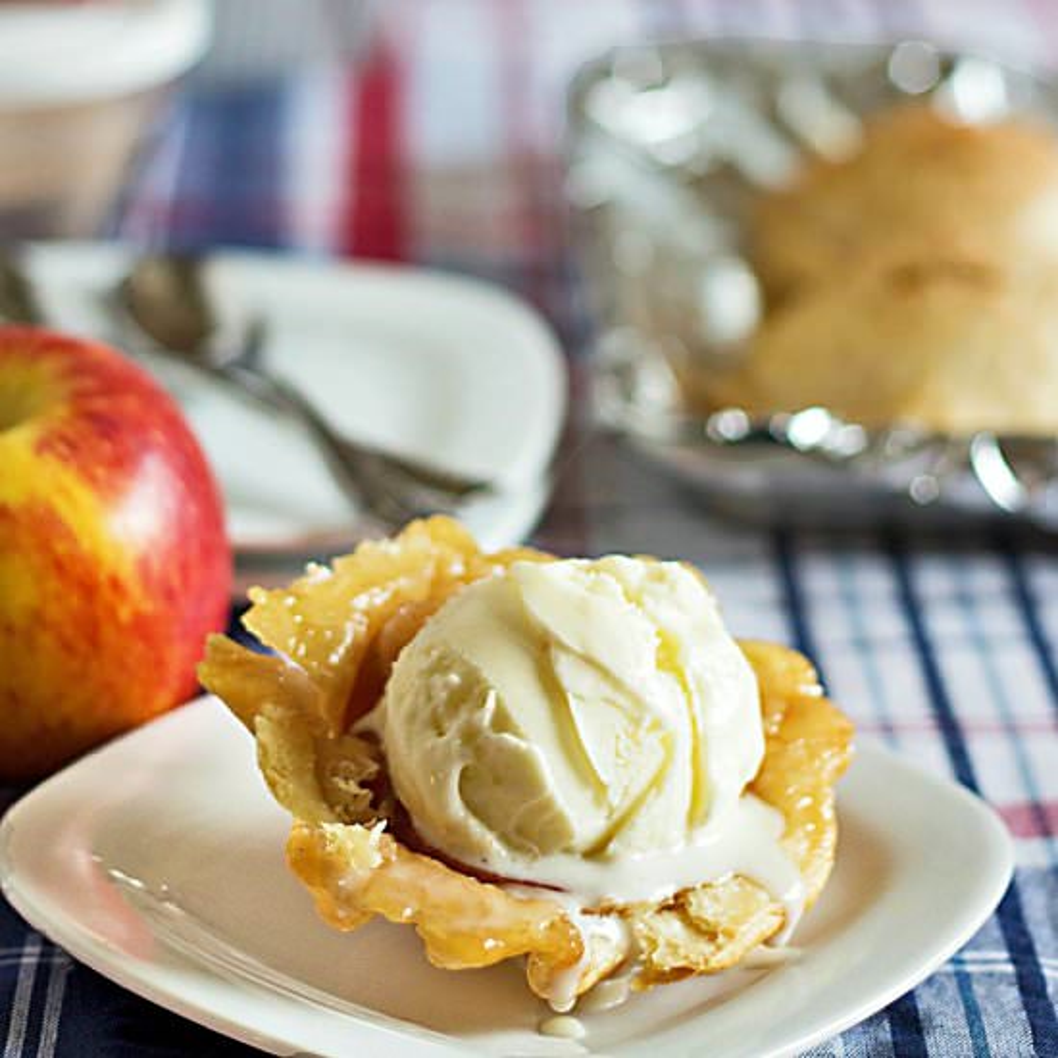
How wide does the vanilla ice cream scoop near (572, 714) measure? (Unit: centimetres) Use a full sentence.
The width across the vanilla ice cream scoop near (572, 714) works out to 6 cm.

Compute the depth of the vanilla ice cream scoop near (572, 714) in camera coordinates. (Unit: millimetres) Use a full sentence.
The camera is separated from the vanilla ice cream scoop near (572, 714) by 468 mm.

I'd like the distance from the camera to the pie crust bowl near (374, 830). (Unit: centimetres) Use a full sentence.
From where the picture was taken, the pie crust bowl near (374, 830) is about 46 cm away.

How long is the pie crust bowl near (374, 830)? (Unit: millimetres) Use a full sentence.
In real life, the pie crust bowl near (374, 830) is about 102 mm long.

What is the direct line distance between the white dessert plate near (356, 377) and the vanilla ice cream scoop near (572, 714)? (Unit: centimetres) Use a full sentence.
distance from the white dessert plate near (356, 377) to the vanilla ice cream scoop near (572, 714) is roughly 24 cm

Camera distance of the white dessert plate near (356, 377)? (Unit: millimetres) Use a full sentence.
From where the picture was taken, the white dessert plate near (356, 377) is about 694 mm away.

